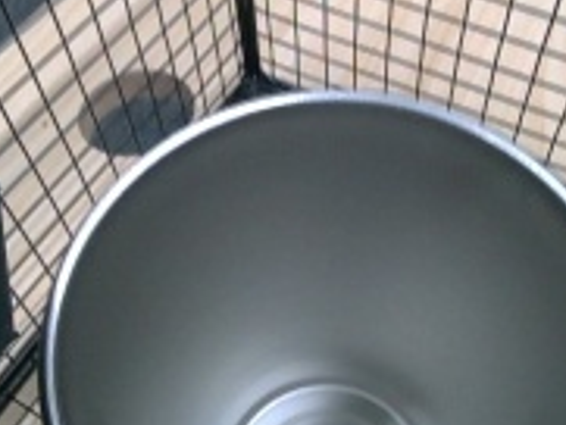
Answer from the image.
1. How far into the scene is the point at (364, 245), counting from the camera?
Maybe 13.5 centimeters.
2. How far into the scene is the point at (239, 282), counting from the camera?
Maybe 13.5 centimeters.
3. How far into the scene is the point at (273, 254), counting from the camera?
Maybe 13.6 centimeters.
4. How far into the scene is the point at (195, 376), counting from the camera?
Maybe 13.3 centimeters.
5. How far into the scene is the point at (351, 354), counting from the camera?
Maybe 14.4 centimeters.
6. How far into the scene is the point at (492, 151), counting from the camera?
Maybe 11.4 centimeters.
